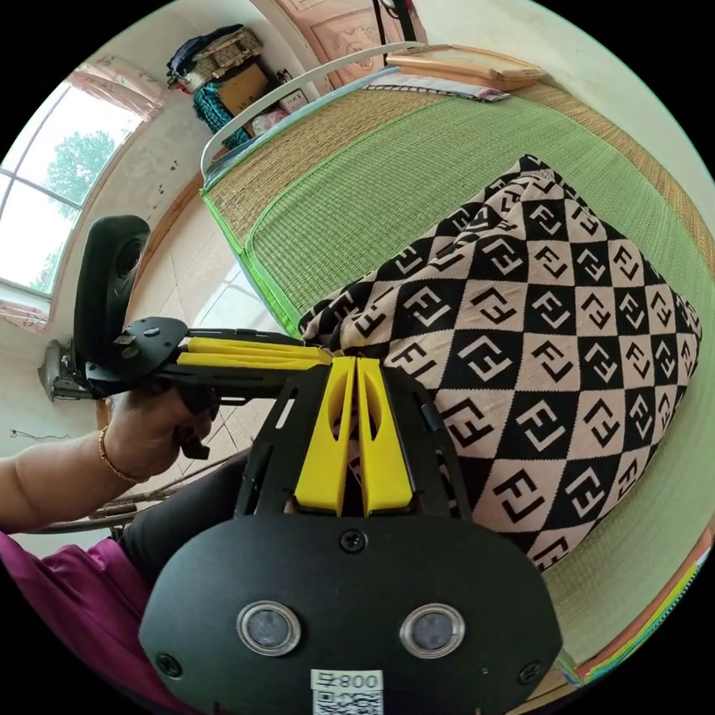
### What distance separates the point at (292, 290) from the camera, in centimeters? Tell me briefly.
The camera sees the point at (292, 290) at a depth of 30.6 cm.

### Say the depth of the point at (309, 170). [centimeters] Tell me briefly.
From the viewpoint of this photo, the point at (309, 170) is 35.4 cm away.

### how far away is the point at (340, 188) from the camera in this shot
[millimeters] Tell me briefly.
The point at (340, 188) sits 322 mm from the camera.

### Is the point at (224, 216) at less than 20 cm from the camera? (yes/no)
no

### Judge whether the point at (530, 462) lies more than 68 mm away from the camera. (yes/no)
yes

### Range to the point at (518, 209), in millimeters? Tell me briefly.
The point at (518, 209) is at a depth of 172 mm.

